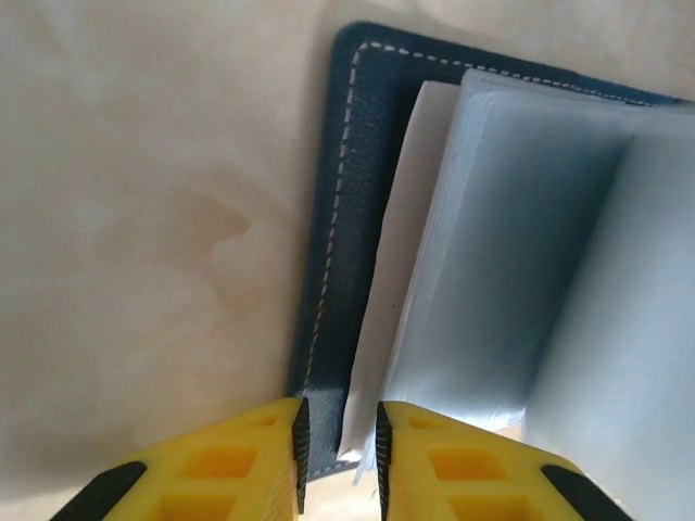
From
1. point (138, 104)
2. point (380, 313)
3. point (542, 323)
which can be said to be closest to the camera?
point (138, 104)

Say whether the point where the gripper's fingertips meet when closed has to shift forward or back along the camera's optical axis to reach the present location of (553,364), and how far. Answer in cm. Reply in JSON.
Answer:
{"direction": "forward", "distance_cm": 3.1}

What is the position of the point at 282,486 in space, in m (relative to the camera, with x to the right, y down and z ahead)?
(-0.009, 0.034, 0.065)

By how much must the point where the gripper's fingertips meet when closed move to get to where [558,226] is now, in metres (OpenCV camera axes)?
(0.053, -0.044, 0.011)

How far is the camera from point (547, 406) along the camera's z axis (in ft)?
0.417

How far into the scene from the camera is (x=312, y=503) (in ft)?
0.391

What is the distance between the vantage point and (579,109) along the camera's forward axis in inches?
3.55

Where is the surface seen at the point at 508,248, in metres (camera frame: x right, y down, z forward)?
(0.039, -0.004, 0.099)

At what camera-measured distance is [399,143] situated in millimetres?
78

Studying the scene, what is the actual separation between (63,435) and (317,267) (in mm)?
56

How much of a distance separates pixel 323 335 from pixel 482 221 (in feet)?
0.137

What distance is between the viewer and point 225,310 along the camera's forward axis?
8.2 centimetres

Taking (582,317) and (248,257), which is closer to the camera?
(248,257)

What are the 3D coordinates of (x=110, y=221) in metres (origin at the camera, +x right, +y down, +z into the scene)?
(-0.036, -0.007, 0.066)

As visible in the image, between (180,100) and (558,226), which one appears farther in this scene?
(558,226)

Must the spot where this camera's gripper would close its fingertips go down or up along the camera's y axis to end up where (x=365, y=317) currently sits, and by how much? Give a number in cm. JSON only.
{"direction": "up", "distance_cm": 2.3}

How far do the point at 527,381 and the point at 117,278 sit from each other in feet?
0.370

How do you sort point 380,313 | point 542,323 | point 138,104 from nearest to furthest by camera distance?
point 138,104 < point 380,313 < point 542,323

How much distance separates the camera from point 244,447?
0.229 ft

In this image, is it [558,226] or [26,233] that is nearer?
[26,233]

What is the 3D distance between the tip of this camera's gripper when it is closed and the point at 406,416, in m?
0.019

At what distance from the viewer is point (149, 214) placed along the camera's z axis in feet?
0.223

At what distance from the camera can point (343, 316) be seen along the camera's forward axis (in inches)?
3.58

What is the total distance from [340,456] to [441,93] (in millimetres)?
89

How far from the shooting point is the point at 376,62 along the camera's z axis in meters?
0.072

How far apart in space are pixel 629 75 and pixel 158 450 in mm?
134
